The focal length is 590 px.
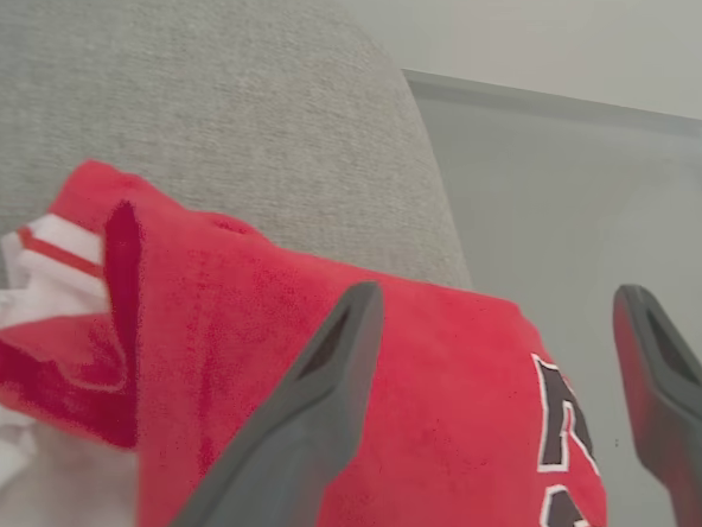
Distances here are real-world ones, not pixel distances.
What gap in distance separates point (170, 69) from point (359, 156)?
0.091 m

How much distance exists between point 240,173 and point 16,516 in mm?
136

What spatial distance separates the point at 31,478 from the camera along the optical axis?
0.187 m

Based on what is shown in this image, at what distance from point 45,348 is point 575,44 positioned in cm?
71.6

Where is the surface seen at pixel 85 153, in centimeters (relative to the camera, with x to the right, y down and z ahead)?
(-9.6, -4.2, 24.2)

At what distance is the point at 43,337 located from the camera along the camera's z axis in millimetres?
179

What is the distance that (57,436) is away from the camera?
0.634 ft

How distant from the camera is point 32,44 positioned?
0.259 metres

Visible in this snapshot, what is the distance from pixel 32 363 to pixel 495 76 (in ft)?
2.267

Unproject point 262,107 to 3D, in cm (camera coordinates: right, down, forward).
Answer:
(-4.1, -7.3, 28.6)

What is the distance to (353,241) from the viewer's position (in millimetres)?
260

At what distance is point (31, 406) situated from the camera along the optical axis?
0.556 feet

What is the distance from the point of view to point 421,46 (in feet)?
2.282

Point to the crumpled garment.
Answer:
(442, 475)

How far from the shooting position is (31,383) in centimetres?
17.5
